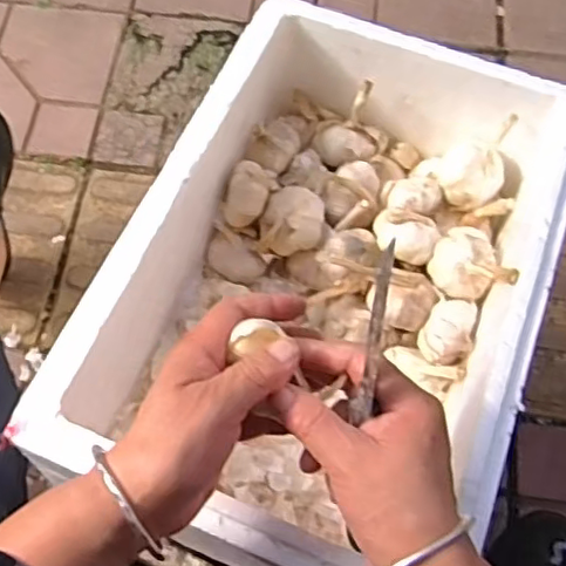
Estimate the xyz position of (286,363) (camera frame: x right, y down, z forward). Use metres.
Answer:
(0.002, 0.040, 0.341)

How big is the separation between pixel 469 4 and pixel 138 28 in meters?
0.557

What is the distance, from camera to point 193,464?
0.308 metres

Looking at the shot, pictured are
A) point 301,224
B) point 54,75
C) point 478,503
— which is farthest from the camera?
point 54,75

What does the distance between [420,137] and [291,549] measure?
419mm

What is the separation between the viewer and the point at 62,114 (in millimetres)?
1069

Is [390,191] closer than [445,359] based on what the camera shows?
No

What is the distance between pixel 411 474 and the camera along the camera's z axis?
12.42 inches

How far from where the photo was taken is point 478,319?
1.898ft

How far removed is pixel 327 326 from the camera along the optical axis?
612 millimetres

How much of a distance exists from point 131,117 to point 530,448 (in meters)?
0.732

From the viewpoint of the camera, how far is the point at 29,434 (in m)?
0.419

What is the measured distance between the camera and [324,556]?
1.298 ft

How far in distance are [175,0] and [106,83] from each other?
8.14 inches

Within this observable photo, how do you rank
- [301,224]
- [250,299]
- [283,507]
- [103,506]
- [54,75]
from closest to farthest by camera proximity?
[103,506], [250,299], [283,507], [301,224], [54,75]

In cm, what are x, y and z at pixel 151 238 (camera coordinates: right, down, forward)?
(-9.3, -3.1, 48.9)

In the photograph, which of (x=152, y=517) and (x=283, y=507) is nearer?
(x=152, y=517)

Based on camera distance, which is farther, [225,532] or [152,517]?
[225,532]

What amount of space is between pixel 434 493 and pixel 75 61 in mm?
1006

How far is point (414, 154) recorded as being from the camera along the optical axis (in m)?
0.680

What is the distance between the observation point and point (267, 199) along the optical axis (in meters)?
0.615

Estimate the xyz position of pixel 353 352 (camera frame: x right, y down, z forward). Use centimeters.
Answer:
(3.5, 3.5, 35.3)

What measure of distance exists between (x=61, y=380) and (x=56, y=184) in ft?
2.131
